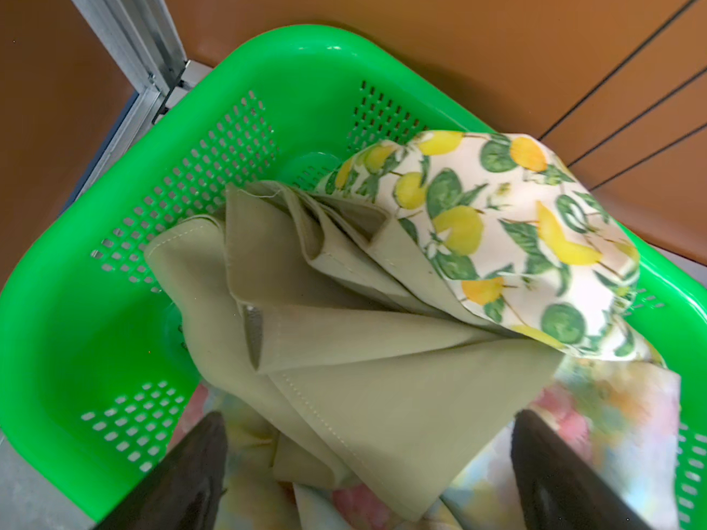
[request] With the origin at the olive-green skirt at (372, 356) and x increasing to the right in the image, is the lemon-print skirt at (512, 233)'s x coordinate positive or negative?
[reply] Positive
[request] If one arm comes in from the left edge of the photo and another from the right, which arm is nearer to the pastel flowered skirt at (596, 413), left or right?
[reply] Right
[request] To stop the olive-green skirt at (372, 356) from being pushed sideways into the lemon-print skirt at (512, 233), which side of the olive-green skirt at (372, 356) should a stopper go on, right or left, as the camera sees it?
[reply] Right
